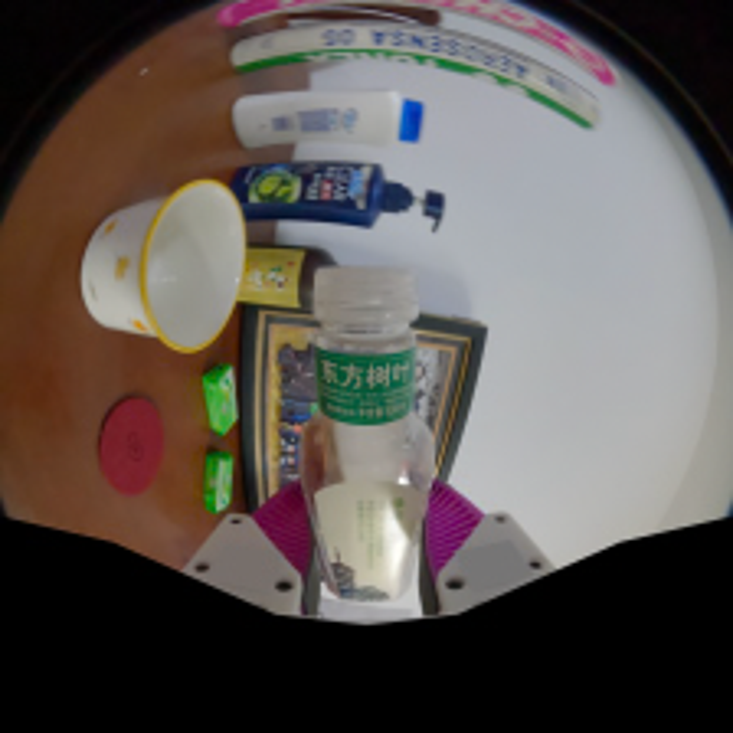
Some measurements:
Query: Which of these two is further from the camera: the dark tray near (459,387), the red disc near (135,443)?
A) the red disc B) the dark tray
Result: B
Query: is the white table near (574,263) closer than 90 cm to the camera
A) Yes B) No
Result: A
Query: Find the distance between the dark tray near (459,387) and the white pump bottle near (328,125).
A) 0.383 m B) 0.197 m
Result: A
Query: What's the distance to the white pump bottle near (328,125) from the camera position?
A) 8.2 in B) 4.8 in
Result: A
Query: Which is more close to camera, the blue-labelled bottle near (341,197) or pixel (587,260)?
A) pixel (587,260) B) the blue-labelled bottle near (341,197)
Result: B
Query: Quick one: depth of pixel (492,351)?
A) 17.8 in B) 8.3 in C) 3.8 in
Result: A
